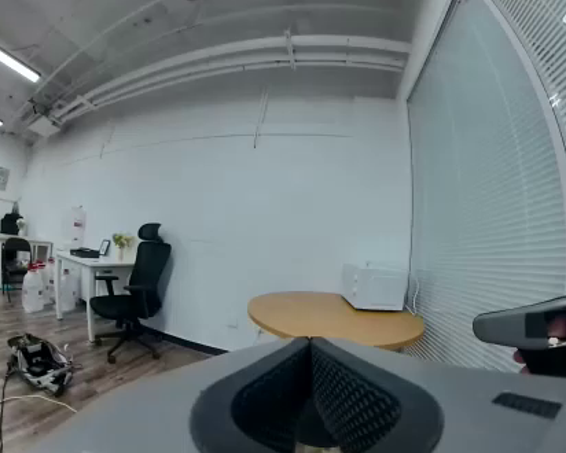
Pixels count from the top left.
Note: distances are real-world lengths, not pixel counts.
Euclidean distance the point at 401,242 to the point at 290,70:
6.7 ft.
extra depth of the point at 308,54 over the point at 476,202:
2.8 ft.
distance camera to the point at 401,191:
5.0 ft.
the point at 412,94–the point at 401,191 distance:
2.6 ft.
